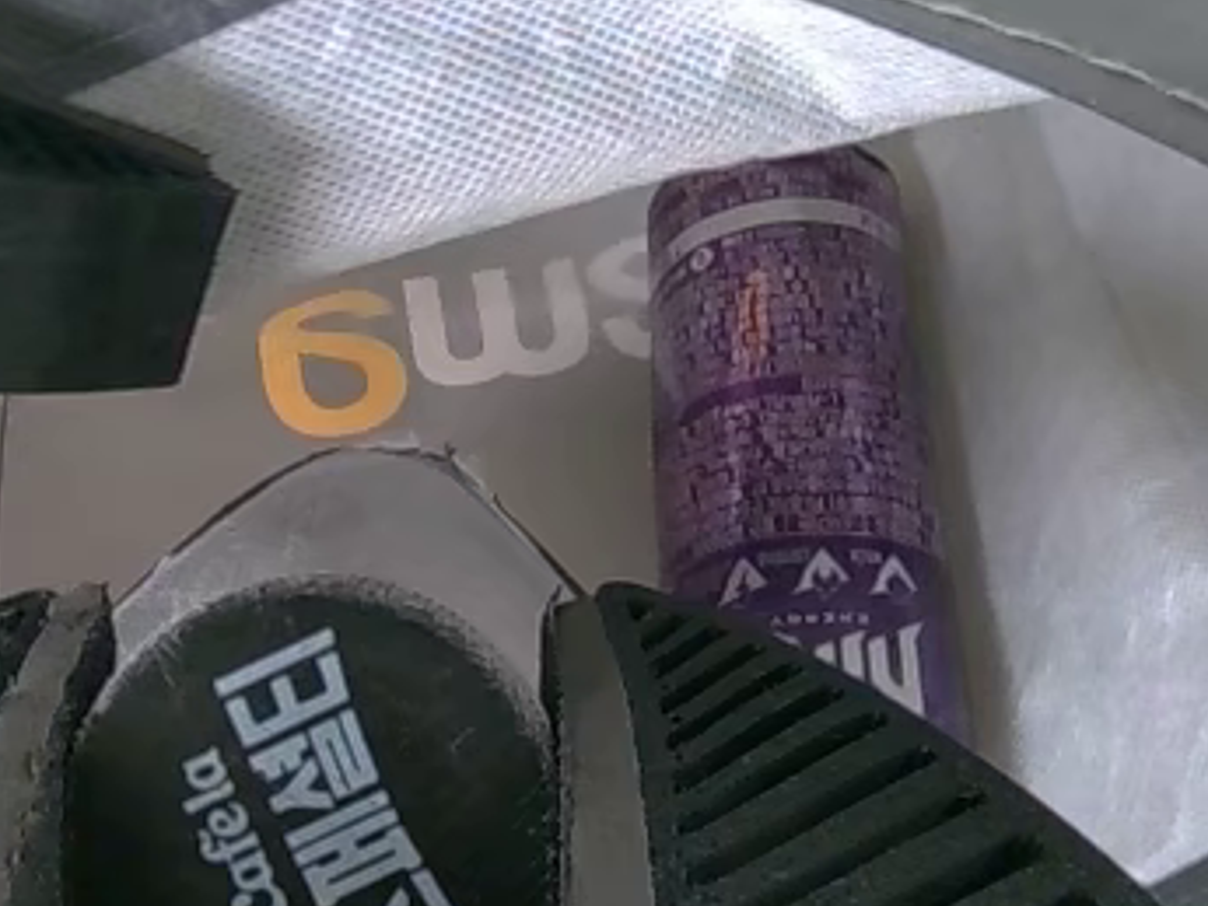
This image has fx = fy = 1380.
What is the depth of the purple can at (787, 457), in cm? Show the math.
Actual size ≈ 6.0 cm
Endpoints: (655, 474), (926, 440)
Apparent size = √((926 − 655)² + (474 − 440)²) = 273 px
Distance = focal length × actual size ÷ apparent size = 1380 × 6.0 ÷ 273 = 30.3 cm
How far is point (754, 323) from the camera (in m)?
0.309
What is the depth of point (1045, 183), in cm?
31.0
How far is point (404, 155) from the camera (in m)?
0.146
